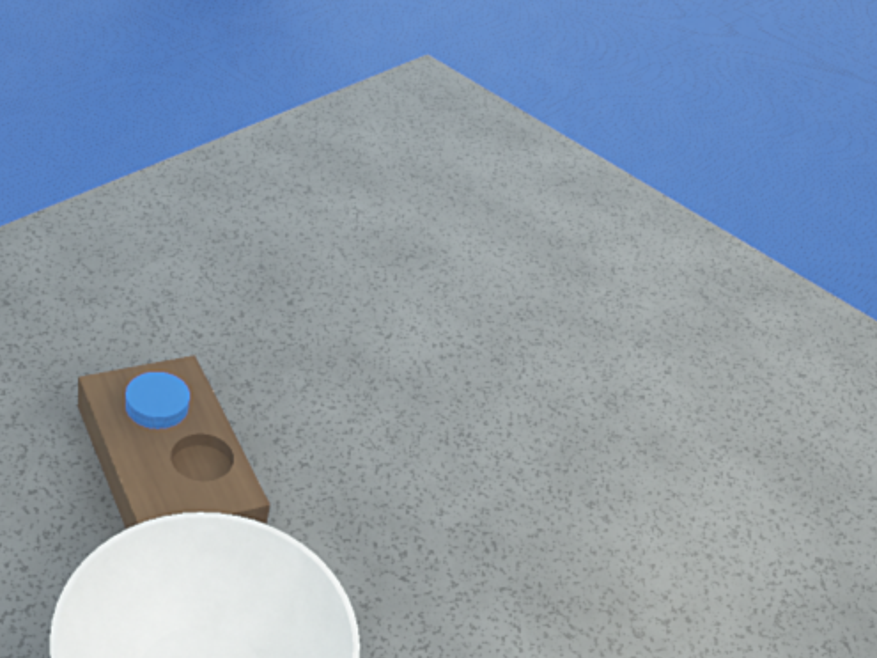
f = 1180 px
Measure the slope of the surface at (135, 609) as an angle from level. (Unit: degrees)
39
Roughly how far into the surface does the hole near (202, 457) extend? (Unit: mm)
10
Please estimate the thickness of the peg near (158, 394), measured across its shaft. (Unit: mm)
35
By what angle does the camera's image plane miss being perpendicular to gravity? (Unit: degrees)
50
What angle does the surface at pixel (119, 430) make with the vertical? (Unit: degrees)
90
